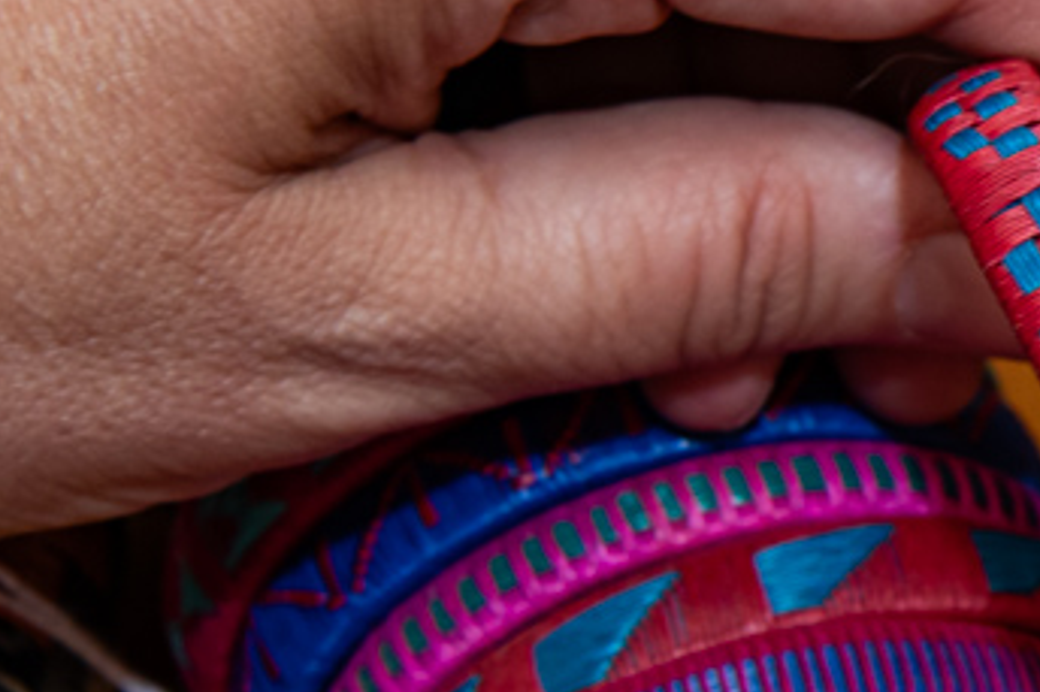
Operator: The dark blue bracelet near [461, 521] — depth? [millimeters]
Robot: 292 mm
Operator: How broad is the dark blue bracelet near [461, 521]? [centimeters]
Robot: 1.0 cm
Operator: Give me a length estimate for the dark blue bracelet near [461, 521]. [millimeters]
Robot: 74 mm
